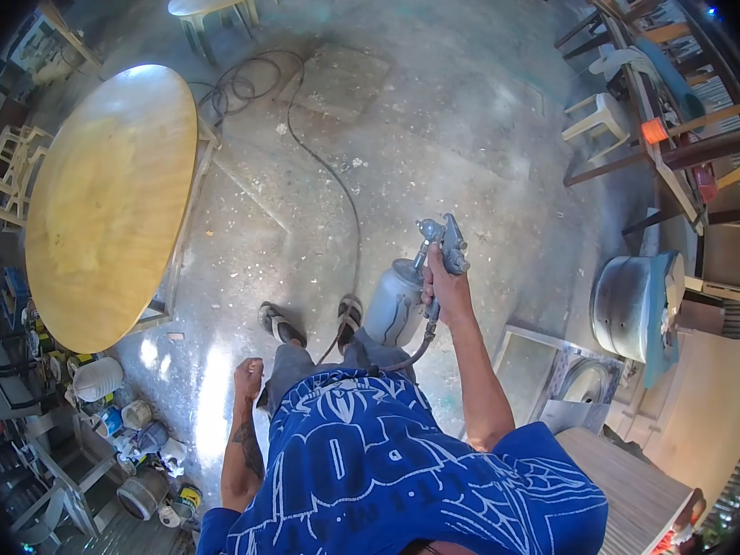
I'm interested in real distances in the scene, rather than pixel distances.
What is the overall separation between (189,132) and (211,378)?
109.1 cm

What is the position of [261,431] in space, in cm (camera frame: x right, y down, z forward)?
(-20.6, 29.0, 45.2)

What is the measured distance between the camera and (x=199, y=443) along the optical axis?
1189 millimetres

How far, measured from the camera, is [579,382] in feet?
4.864

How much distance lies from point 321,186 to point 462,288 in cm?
100.2

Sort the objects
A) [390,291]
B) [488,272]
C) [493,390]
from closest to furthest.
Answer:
[493,390], [390,291], [488,272]

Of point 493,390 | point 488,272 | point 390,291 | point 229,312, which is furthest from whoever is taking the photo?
point 488,272

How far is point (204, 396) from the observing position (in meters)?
1.180

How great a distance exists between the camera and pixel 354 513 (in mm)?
158

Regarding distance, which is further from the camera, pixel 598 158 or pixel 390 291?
pixel 598 158

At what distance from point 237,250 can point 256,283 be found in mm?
175

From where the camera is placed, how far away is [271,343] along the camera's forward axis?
1207 millimetres

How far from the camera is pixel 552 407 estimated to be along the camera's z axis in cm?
84.4

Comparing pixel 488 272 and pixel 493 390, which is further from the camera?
pixel 488 272

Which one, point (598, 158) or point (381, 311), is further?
point (598, 158)

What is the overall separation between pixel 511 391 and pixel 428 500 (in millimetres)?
1469

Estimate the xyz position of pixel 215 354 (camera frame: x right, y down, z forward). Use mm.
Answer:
(-730, 359, 1163)

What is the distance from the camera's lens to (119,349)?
1056 millimetres

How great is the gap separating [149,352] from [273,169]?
1.155 metres

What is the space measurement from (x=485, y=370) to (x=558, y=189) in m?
1.484

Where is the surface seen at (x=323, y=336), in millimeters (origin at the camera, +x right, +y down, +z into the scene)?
(-209, 267, 1248)

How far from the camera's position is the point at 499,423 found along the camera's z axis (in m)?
0.347

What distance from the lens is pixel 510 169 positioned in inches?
51.65
